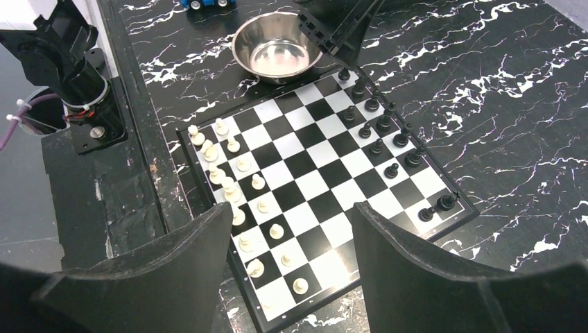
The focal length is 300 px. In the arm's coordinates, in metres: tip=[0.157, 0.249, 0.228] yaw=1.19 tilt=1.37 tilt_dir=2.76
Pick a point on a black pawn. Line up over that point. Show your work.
Black pawn: at (401, 138)
Spot straight below the gripper: (295, 276)
Error right in the image: about 0.136 m
Error up in the image: about 0.168 m
Image right, in the arm's axes = (cos(yaw), sin(yaw)) = (cos(1.19), sin(1.19)) = (0.372, 0.928)
Image up, in the arm's axes = (-sin(yaw), cos(yaw)) = (-0.928, 0.372)
Move = error right * image right + error up * image up = 0.136 * (0.372, 0.928) + 0.168 * (-0.928, 0.372) = (-0.105, 0.189) m
New position = tip + move = (0.157, 0.249) + (-0.105, 0.189) = (0.052, 0.438) m
Length of the move = sqrt((-0.105)^2 + 0.189^2) = 0.216 m
Already lined up (within 0.02 m)? 0.216 >= 0.02, so no
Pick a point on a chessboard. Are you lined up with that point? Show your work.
Chessboard: at (305, 154)
Spot straight below the gripper: (295, 276)
Error right in the image: about 0.012 m
Error up in the image: about 0.149 m
Image right, in the arm's axes = (cos(yaw), sin(yaw)) = (cos(1.19), sin(1.19)) = (0.372, 0.928)
Image up, in the arm's axes = (-sin(yaw), cos(yaw)) = (-0.928, 0.372)
Move = error right * image right + error up * image up = 0.012 * (0.372, 0.928) + 0.149 * (-0.928, 0.372) = (-0.134, 0.067) m
New position = tip + move = (0.157, 0.249) + (-0.134, 0.067) = (0.023, 0.316) m
Length of the move = sqrt((-0.134)^2 + 0.067^2) = 0.150 m
Lined up (within 0.02 m)? 0.150 >= 0.02, so no
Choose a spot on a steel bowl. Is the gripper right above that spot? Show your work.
Steel bowl: at (276, 53)
Spot straight below the gripper: (295, 276)
Error right in the image: about -0.031 m
Error up in the image: about 0.340 m
Image right, in the arm's axes = (cos(yaw), sin(yaw)) = (cos(1.19), sin(1.19)) = (0.372, 0.928)
Image up, in the arm's axes = (-sin(yaw), cos(yaw)) = (-0.928, 0.372)
Move = error right * image right + error up * image up = -0.031 * (0.372, 0.928) + 0.340 * (-0.928, 0.372) = (-0.327, 0.098) m
New position = tip + move = (0.157, 0.249) + (-0.327, 0.098) = (-0.170, 0.347) m
Length of the move = sqrt((-0.327)^2 + 0.098^2) = 0.341 m
Lined up (within 0.02 m)? 0.341 >= 0.02, so no
